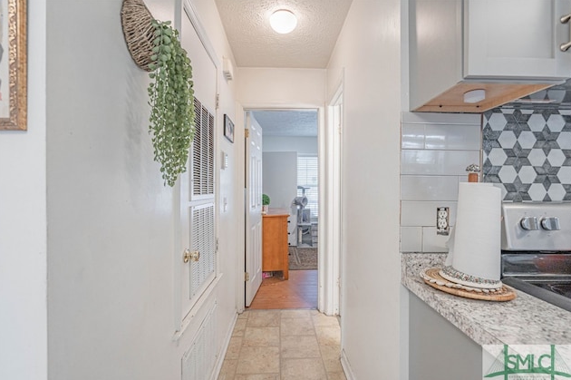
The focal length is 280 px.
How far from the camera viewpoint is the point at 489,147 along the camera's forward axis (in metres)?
1.21

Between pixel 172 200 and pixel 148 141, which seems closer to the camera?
pixel 148 141

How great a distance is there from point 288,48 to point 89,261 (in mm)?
2303

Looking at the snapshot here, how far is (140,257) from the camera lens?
0.91 meters

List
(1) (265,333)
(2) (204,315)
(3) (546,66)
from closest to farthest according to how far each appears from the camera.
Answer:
(3) (546,66)
(2) (204,315)
(1) (265,333)

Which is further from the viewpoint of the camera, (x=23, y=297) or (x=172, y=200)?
(x=172, y=200)

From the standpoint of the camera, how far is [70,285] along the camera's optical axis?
0.61 m

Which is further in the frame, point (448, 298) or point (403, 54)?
point (403, 54)

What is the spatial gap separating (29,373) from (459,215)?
3.81 feet

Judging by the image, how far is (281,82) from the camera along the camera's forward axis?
9.32ft

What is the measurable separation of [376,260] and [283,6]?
171cm

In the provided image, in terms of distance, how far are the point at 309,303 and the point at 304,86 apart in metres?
2.27

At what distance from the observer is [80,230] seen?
638 millimetres

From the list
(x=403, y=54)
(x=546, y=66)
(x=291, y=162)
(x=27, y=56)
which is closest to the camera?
(x=27, y=56)

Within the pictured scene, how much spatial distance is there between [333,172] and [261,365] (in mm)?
1720

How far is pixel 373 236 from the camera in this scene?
144 centimetres

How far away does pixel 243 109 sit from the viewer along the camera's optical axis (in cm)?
284

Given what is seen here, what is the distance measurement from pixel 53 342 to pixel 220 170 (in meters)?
1.55

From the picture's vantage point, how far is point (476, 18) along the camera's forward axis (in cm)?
81

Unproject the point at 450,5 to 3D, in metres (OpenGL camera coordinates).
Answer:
(0.51, 0.58, -0.88)

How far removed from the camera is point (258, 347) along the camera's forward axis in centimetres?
220

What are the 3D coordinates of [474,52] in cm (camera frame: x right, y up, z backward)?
(54, 39, -81)

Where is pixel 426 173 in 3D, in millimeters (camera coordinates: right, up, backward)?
(576, 67, -1153)
